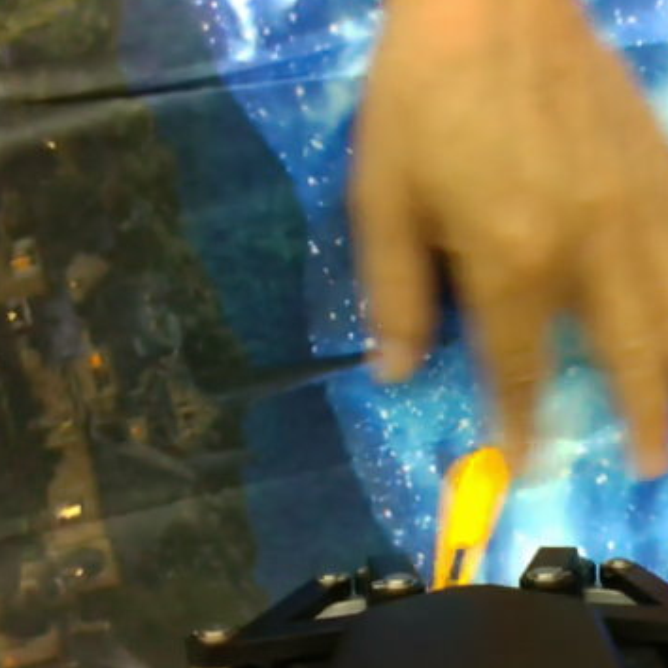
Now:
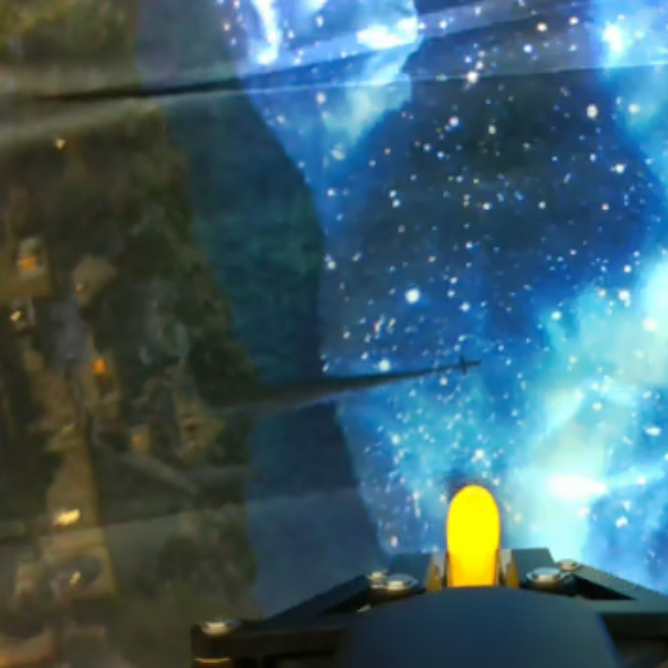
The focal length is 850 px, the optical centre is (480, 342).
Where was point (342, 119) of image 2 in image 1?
[320, 111]
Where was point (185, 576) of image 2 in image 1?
[187, 560]
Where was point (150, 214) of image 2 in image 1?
[138, 209]
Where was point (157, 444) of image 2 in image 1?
[155, 434]
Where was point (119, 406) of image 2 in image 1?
[116, 399]
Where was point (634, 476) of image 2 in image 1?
[611, 434]
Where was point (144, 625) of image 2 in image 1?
[148, 611]
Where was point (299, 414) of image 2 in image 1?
[290, 394]
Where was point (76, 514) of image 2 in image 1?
[78, 508]
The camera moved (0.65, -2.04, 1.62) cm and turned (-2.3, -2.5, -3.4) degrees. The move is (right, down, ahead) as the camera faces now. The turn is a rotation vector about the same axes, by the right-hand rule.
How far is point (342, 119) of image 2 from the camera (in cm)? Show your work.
Match in image 1: (320, 111)
Lens distortion: small
Corrected for the turn = (320, 111) rotated by (2.3, 2.5, 3.4) degrees = (371, 68)
Shift in y = 68 - 119 = -51 px
Pixels from centre = 68 - 342 = -274 px
Depth = (focal length × move down - pixels from centre × move ahead) / shift = (850 × (-2.04) - (-274) × 1.62) / (-51) = (-1734 - (-443.88)) / (-51) = -1290.12 / (-51) = 25.3 cm
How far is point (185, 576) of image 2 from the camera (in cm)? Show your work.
Match in image 1: (187, 560)
Lens distortion: small
Corrected for the turn = (187, 560) rotated by (2.3, 2.5, 3.4) degrees = (219, 505)
Shift in y = 505 - 576 = -71 px
Pixels from centre = 505 - 342 = 163 px
Depth = (focal length × move down - pixels from centre × move ahead) / shift = (850 × (-2.04) - 163 × 1.62) / (-71) = (-1734 - 264.06) / (-71) = -1998.06 / (-71) = 28.1 cm
